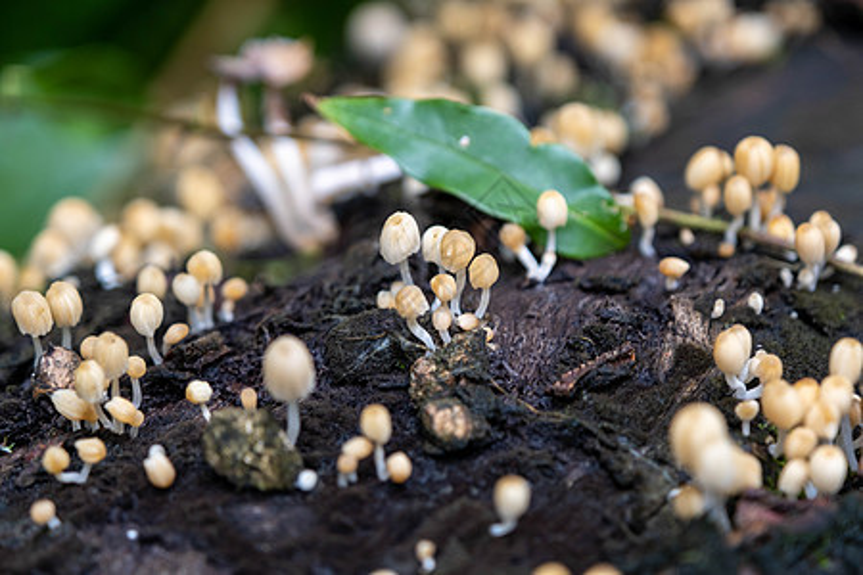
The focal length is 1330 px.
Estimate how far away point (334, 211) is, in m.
0.34
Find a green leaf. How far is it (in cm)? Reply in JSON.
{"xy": [484, 165], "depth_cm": 26.9}
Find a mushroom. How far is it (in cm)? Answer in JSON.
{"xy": [288, 378], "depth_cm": 20.7}
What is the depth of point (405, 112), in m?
0.27
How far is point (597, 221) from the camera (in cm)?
26.9
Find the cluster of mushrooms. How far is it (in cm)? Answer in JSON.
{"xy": [442, 284], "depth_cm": 23.4}
